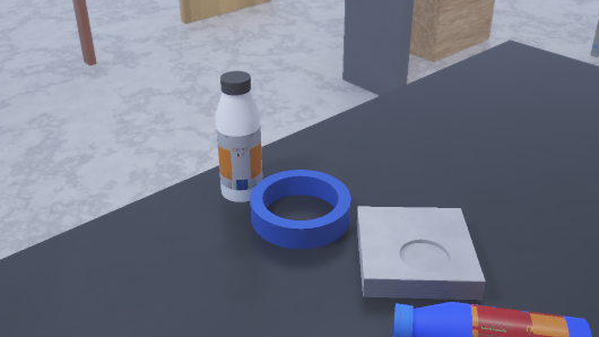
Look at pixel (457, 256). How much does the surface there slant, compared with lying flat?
0°
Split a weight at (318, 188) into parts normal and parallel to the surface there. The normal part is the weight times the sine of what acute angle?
0°
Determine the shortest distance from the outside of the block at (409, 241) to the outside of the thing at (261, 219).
0.7 centimeters
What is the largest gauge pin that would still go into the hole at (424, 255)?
4.3 centimeters
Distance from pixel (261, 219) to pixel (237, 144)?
8.1 centimeters
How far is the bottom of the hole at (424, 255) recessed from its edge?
0.4 centimeters
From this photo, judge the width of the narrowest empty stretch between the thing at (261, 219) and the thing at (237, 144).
0.6 centimeters
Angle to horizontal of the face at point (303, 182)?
89°
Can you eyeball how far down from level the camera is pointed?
33°
